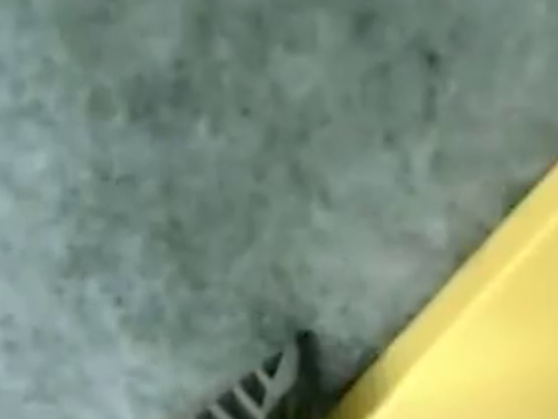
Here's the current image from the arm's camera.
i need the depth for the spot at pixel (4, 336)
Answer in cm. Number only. 10.9
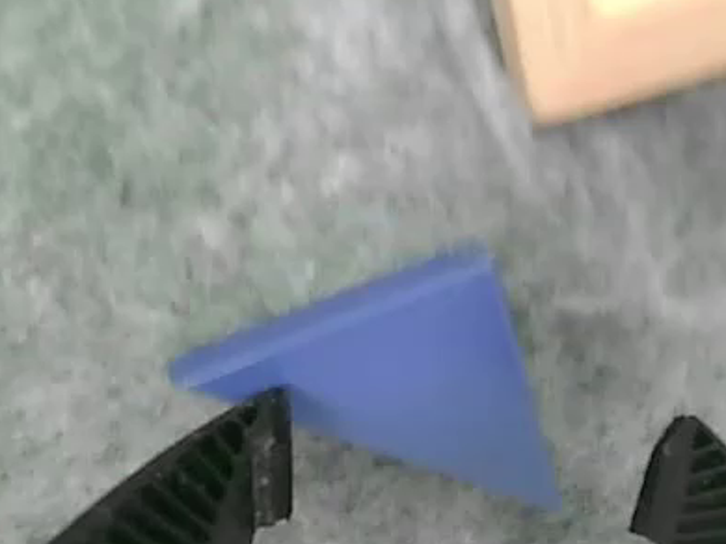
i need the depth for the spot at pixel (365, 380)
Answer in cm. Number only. 12.3
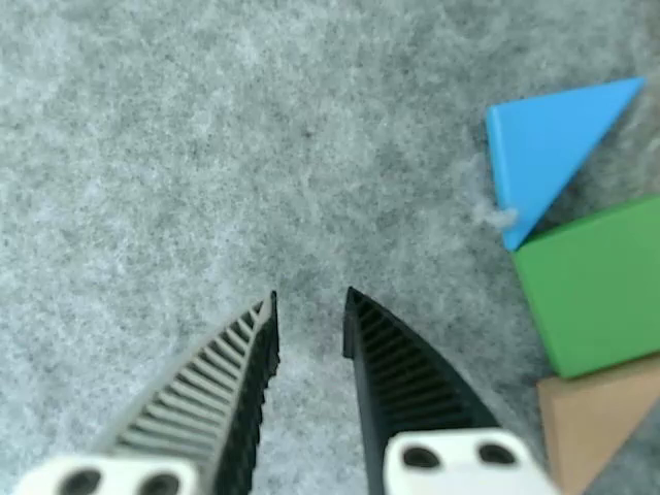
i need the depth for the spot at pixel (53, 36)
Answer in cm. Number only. 12.1
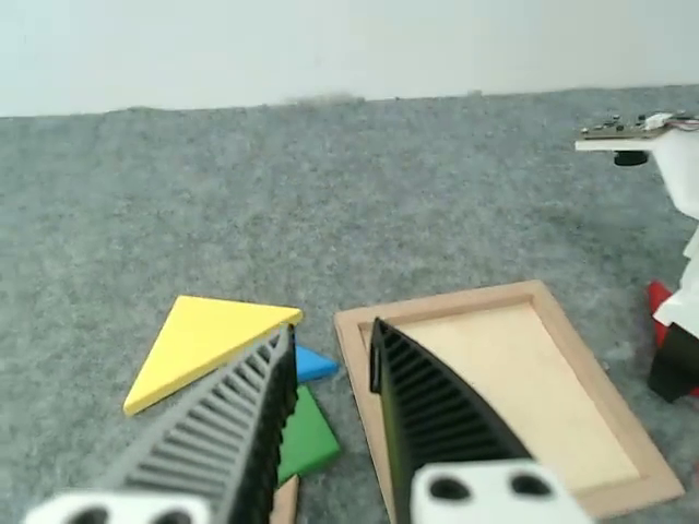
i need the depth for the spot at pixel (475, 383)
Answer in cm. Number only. 24.3
